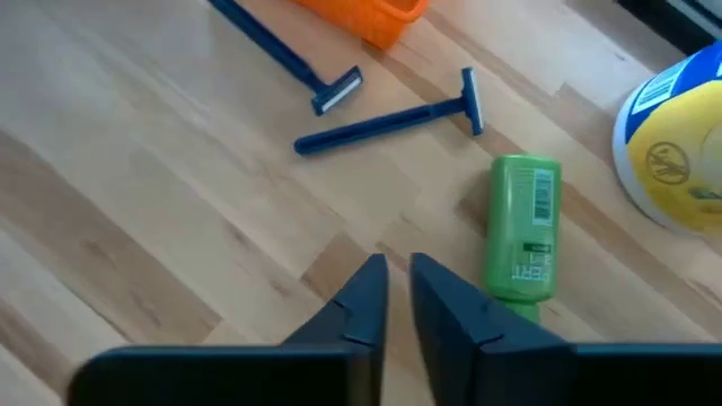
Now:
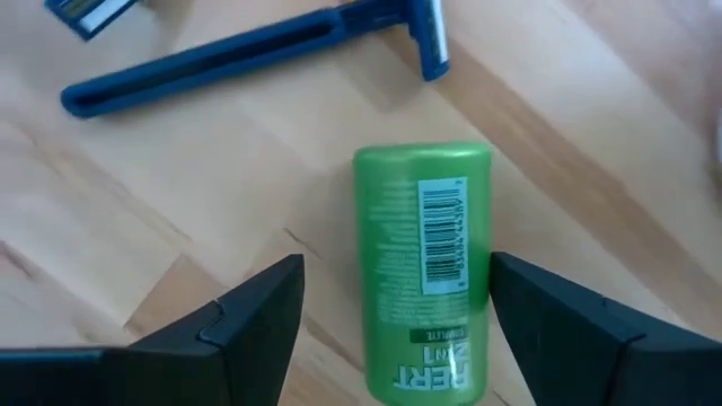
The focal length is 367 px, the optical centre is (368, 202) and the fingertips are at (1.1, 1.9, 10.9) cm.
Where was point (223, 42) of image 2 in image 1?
[376, 119]
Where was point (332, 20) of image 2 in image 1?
[429, 109]
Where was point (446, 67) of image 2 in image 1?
[481, 131]
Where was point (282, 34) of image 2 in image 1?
[406, 114]
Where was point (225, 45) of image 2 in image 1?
[377, 119]
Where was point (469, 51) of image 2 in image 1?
[491, 125]
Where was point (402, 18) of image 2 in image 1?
[461, 109]
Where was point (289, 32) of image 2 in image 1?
[410, 114]
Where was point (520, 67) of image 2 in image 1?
[516, 132]
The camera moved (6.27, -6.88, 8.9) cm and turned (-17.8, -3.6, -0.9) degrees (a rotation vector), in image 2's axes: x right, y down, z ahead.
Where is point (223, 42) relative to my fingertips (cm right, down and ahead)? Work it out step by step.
Same point in image 1: (376, 119)
Lens distortion: small
With the camera's turn undone = (376, 119) rotated by (17.8, 3.6, 0.9) degrees = (404, -15)
Disparity in x = 404 - 223 = 181 px
Pixels from centre = 404 - 368 = 36 px
Depth = (focal length * move right - pixels from centre * move ahead) / disparity = (367 * 6.27 - 36 * 8.9) / 181 = (2301.09 - 320.4) / 181 = 1980.69 / 181 = 10.9 cm
Right of the camera = (x - centre x) * depth / focal length = (223 - 368) * 10.9 / 367 = -4.3 cm
Down from the camera = (y - centre y) * depth / focal length = (42 - 202) * 10.9 / 367 = -4.8 cm
Offset = (right, down, depth) - fingertips = (-4.3, -4.8, 10.9) - (1.1, 1.9, 10.9) = (-5.4, -6.7, 0.0) cm
If I closed now, would that point be between the fingertips? no
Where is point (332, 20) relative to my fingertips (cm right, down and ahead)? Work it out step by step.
Same point in image 1: (429, 109)
Lens distortion: small
With the camera's turn undone = (429, 109) rotated by (17.8, 3.6, 0.9) degrees = (466, -29)
Disparity in x = 466 - 332 = 134 px
Pixels from centre = 466 - 368 = 98 px
Depth = (focal length * move right - pixels from centre * move ahead) / disparity = (367 * 6.27 - 98 * 8.9) / 134 = (2301.09 - 872.2) / 134 = 1428.89 / 134 = 10.7 cm
Right of the camera = (x - centre x) * depth / focal length = (332 - 368) * 10.7 / 367 = -1.0 cm
Down from the camera = (y - centre y) * depth / focal length = (20 - 202) * 10.7 / 367 = -5.3 cm
Offset = (right, down, depth) - fingertips = (-1.0, -5.3, 10.7) - (1.1, 1.9, 10.9) = (-2.1, -7.2, -0.2) cm
If I closed now, would that point be between the fingertips? no
